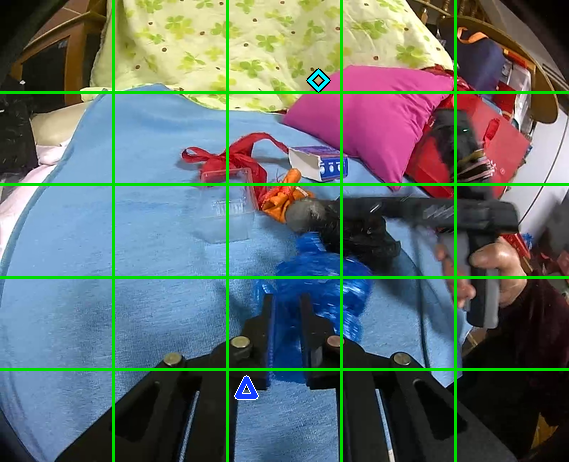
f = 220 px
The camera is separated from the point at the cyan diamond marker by 70.0 cm.
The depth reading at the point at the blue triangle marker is 6.5 cm.
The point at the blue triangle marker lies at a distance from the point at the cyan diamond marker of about 97.3 cm.
